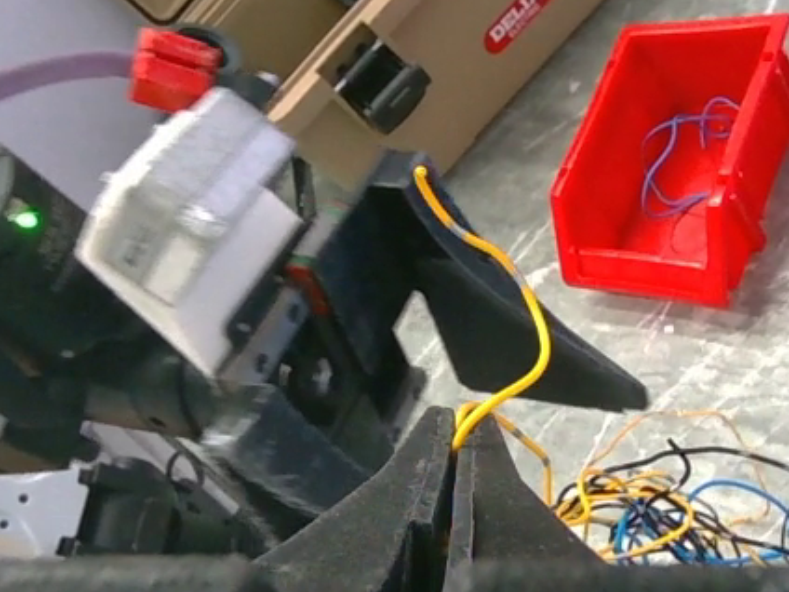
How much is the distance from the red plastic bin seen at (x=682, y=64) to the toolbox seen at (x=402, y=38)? 8.1 inches.
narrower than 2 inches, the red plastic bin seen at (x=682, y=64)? No.
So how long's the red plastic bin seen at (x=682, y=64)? 7.3 inches.
